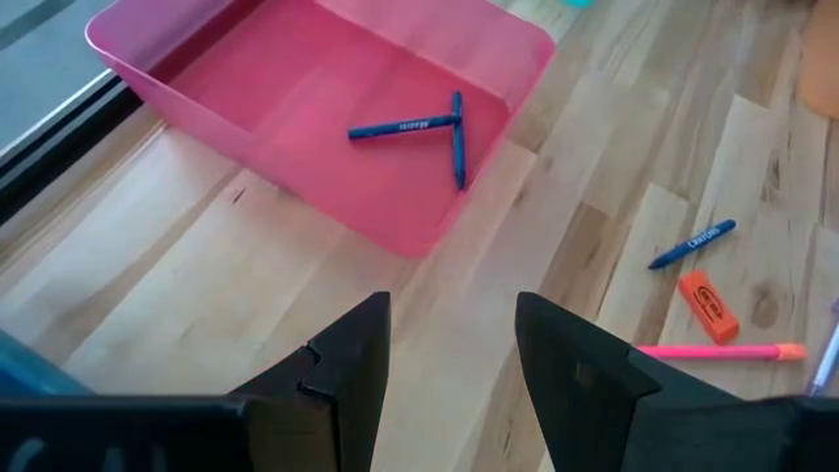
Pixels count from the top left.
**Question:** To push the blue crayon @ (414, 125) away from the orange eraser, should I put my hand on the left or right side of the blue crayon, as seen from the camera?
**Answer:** Right

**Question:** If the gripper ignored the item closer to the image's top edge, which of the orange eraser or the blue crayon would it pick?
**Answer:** The orange eraser

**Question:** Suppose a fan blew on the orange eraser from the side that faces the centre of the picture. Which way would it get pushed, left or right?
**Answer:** Right

